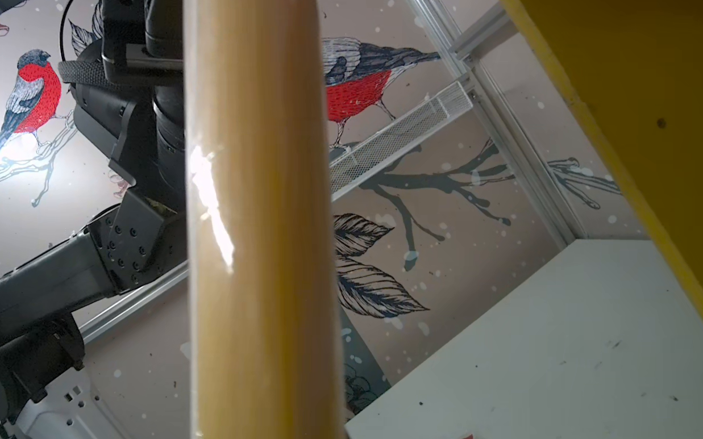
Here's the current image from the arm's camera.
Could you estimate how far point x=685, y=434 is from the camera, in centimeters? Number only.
42.1
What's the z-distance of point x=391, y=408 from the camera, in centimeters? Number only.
66.1
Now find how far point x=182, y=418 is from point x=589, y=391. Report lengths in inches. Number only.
24.1
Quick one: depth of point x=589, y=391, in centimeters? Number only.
51.1
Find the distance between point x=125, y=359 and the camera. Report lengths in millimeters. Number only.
641
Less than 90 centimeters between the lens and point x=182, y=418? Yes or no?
yes
